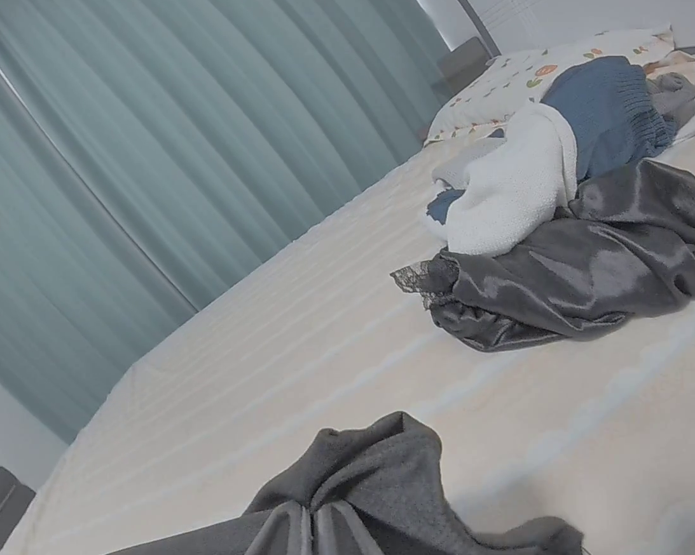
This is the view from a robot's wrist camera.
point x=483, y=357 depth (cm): 23.7
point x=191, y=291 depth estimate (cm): 154.8
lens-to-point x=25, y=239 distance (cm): 129.1
